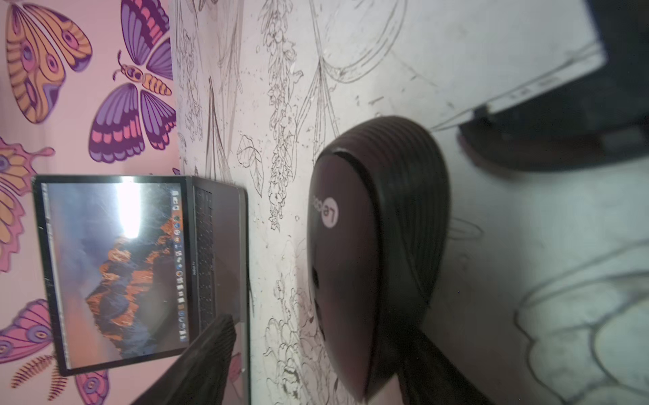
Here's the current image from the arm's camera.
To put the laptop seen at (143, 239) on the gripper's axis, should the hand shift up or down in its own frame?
Move the gripper down.
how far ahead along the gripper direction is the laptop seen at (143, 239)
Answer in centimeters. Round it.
24 centimeters in the pointing direction.
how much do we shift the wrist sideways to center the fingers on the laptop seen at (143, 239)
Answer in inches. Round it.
Best guess: 11 inches left.
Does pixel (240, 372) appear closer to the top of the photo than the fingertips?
No.
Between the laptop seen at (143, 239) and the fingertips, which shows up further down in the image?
The fingertips are further down in the image.
